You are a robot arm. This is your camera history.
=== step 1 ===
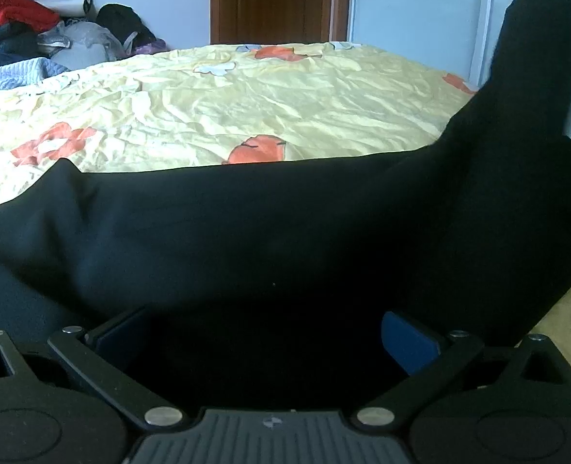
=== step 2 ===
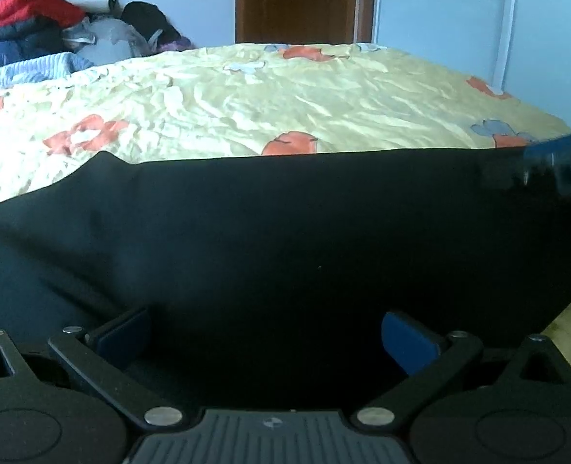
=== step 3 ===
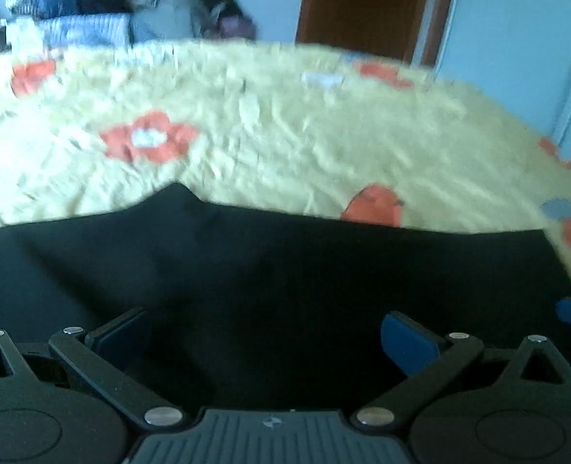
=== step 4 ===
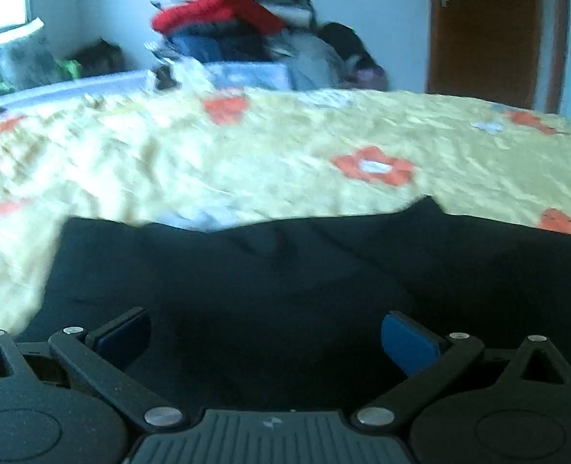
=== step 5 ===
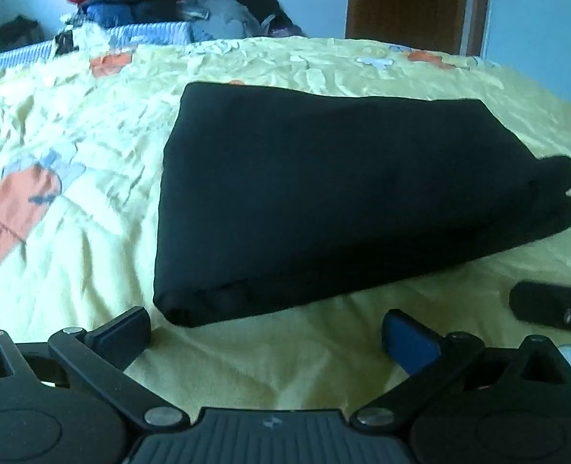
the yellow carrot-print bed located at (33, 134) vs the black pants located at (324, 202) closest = The black pants.
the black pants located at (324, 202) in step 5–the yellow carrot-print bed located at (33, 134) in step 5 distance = 12.4 inches.
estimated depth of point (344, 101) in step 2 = 15.2 inches.
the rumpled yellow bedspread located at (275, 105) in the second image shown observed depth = 14.5 inches.
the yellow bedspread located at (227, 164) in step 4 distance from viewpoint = 15.6 inches.
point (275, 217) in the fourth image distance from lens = 12.0 inches.
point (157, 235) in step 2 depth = 7.3 inches.
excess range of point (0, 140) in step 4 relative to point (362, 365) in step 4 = 14.0 inches.
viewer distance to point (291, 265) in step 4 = 9.3 inches.
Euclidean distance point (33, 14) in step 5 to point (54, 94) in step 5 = 104.1 inches.
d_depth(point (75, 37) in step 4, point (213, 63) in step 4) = 24.1 inches.
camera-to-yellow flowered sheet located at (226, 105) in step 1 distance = 14.3 inches.
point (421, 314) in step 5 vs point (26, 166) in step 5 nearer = Point (421, 314) in step 5.
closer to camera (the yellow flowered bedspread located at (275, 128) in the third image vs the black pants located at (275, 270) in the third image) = The black pants.
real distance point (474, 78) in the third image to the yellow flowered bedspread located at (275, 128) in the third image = 45.3 inches.
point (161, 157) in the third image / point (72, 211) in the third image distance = 3.6 inches.
